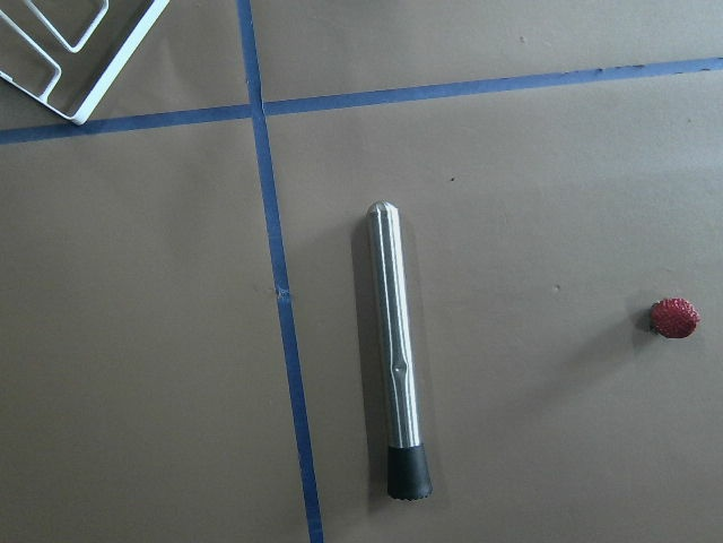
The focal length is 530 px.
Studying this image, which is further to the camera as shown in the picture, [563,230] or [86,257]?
[563,230]

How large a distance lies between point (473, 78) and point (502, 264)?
0.142m

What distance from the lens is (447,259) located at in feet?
1.288

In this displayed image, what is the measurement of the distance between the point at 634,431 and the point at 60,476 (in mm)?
420

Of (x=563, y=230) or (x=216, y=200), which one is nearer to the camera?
(x=216, y=200)

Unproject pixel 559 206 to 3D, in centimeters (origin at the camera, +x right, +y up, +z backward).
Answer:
(15.1, 5.2, -40.2)

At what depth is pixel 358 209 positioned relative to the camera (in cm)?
38.6

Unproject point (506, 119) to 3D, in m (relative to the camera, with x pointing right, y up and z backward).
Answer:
(0.110, 0.118, -0.399)

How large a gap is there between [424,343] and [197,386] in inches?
6.53

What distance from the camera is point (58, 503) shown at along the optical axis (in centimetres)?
35.9

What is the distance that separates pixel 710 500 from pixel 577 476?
11.2 centimetres

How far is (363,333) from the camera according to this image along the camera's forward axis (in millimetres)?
385

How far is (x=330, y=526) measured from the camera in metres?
0.379

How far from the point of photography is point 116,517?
0.363 m

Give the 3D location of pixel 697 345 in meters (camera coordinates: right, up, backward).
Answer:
(0.263, -0.056, -0.411)

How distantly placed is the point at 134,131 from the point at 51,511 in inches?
10.59

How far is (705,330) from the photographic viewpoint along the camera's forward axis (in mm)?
412

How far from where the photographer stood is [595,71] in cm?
40.7

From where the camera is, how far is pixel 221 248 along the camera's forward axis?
375mm

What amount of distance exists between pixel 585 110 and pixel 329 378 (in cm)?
28.3

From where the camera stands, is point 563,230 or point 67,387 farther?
point 563,230
